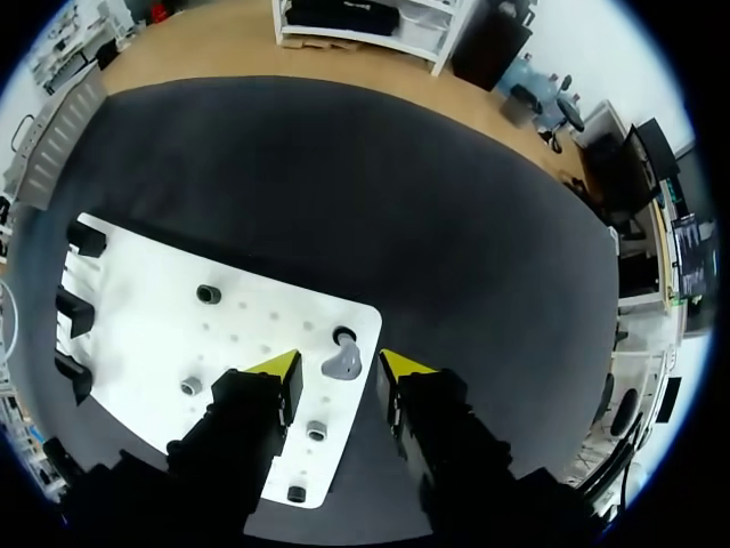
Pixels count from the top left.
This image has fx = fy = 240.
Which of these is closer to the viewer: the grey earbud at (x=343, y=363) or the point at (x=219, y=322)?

the grey earbud at (x=343, y=363)

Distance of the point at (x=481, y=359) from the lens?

143 millimeters

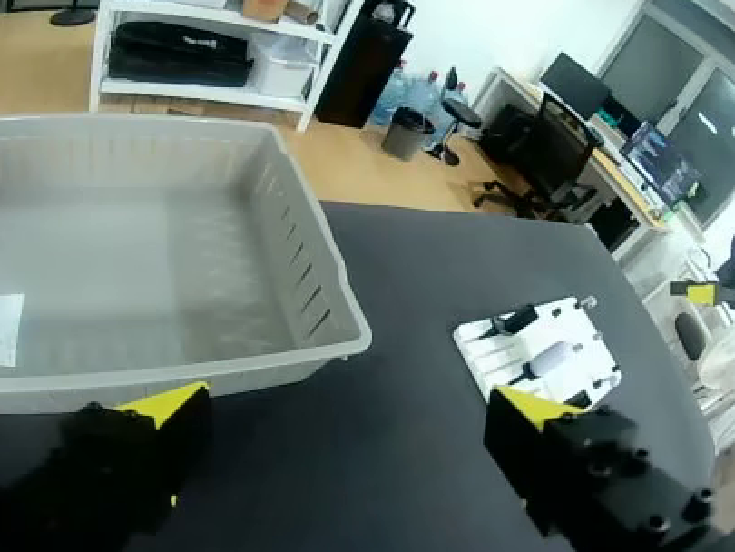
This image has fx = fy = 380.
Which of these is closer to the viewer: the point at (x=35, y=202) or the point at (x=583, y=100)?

the point at (x=35, y=202)

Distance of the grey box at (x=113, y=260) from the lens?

267 millimeters

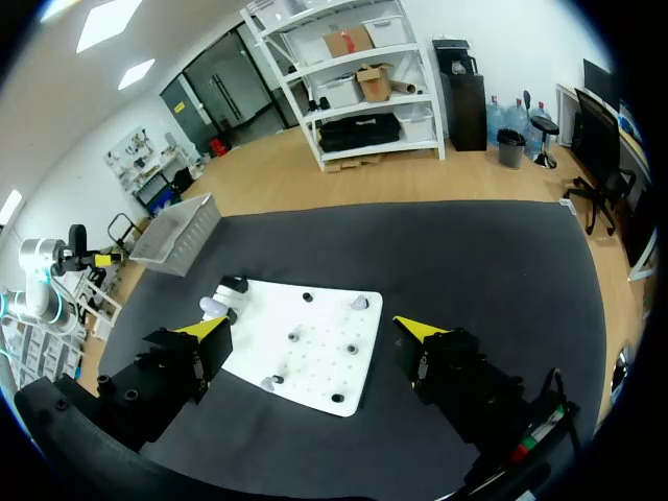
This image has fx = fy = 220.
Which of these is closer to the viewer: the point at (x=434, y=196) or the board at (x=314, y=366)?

the board at (x=314, y=366)

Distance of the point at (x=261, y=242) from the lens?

447 millimeters

